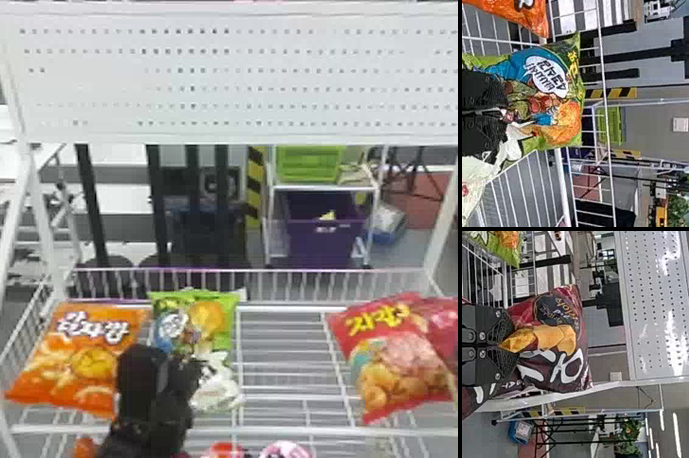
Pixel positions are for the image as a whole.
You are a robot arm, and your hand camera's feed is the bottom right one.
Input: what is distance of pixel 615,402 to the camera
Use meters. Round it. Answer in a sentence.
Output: It's about 2.1 m away.
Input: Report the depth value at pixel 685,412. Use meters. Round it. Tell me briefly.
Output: Estimated at 2.9 m.
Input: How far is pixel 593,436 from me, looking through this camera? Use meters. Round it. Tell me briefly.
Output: 3.5 m or so.
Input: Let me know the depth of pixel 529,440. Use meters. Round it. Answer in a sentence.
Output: Its depth is about 2.5 m.
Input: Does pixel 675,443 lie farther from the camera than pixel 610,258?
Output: no
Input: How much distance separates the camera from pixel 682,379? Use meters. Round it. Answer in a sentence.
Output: That's 0.5 m.
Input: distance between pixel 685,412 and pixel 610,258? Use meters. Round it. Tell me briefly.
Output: Roughly 6.4 m in a straight line.
